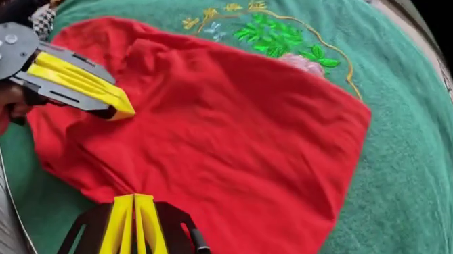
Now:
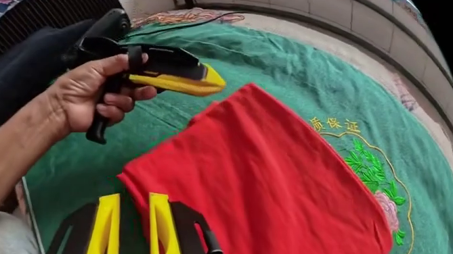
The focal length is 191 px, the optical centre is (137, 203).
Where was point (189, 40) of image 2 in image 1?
out of view
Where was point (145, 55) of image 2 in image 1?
moved
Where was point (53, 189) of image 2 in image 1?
[10, 137]
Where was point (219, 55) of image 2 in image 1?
out of view
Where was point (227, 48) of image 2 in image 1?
out of view
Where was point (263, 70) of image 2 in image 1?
out of view
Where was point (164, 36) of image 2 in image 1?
out of view
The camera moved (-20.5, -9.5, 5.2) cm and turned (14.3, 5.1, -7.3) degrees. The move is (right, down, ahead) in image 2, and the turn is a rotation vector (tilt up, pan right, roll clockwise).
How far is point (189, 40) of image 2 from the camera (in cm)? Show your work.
Same point in image 1: out of view, so can't triangulate
Depth by eye ≈ 50.6 cm
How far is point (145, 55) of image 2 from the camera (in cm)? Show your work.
Same point in image 1: it moved, so can't triangulate
Depth by eye ≈ 18.0 cm
